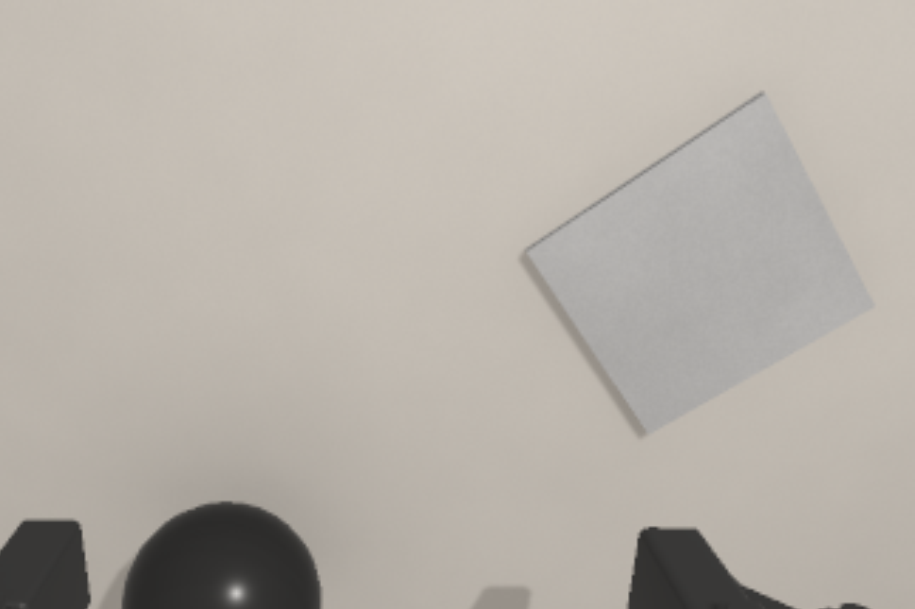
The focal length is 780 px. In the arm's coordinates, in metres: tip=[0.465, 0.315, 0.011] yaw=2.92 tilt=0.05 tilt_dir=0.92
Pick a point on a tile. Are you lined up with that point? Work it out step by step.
Tile: at (703, 267)
Going straight down, the gripper lands at: (363, 456)
Error right in the image ~ 0.062 m
Error up in the image ~ 0.044 m
Image right, in the arm's axes = (cos(yaw), sin(yaw)) = (cos(2.92), sin(2.92)) = (-0.976, 0.220)
Image up, in the arm's axes = (-sin(yaw), cos(yaw)) = (-0.220, -0.976)
Move = error right * image right + error up * image up = 0.062 * (-0.976, 0.220) + 0.044 * (-0.220, -0.976) = (-0.070, -0.029) m
Goal = tip + move = (0.465, 0.315) + (-0.070, -0.029) = (0.395, 0.286) m
Length of the move = sqrt((-0.070)**2 + (-0.029)**2) = 0.076 m
Lined up (within 0.02 m)? 0.076 >= 0.02, so no
